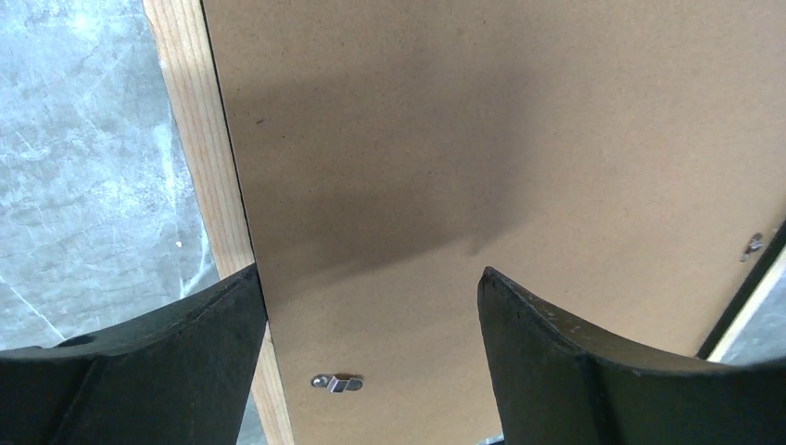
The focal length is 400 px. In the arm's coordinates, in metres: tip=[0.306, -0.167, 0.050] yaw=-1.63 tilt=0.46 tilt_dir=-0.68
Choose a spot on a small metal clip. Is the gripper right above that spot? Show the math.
Small metal clip: pixel (339, 382)
Going straight down, the gripper lands at: (362, 240)
Gap right in the image ≈ -0.015 m
Gap up in the image ≈ -0.088 m
Image right, in the arm's axes = (cos(yaw), sin(yaw)) = (cos(-1.63), sin(-1.63)) = (-0.059, -0.998)
Image up, in the arm's axes = (-sin(yaw), cos(yaw)) = (0.998, -0.059)
Move = gap right × image right + gap up × image up = -0.015 × (-0.059, -0.998) + (-0.088) × (0.998, -0.059) = (-0.087, 0.020) m
Goal = tip + move = (0.306, -0.167) + (-0.087, 0.020) = (0.219, -0.147) m
Distance to move = √((-0.087)² + 0.020²) = 0.089 m
Lined up (within 0.02 m)? 0.089 ≥ 0.02, so no
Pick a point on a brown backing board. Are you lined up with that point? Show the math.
Brown backing board: pixel (541, 139)
Going straight down, the gripper lands at: (362, 240)
Gap right in the image ≈ 0.077 m
Gap up in the image ≈ 0.039 m
Image right, in the arm's axes = (cos(yaw), sin(yaw)) = (cos(-1.63), sin(-1.63)) = (-0.059, -0.998)
Image up, in the arm's axes = (-sin(yaw), cos(yaw)) = (0.998, -0.059)
Move = gap right × image right + gap up × image up = 0.077 × (-0.059, -0.998) + 0.039 × (0.998, -0.059) = (0.034, -0.079) m
Goal = tip + move = (0.306, -0.167) + (0.034, -0.079) = (0.340, -0.246) m
Distance to move = √(0.034² + (-0.079)²) = 0.086 m
Lined up (within 0.02 m)? 0.086 ≥ 0.02, so no
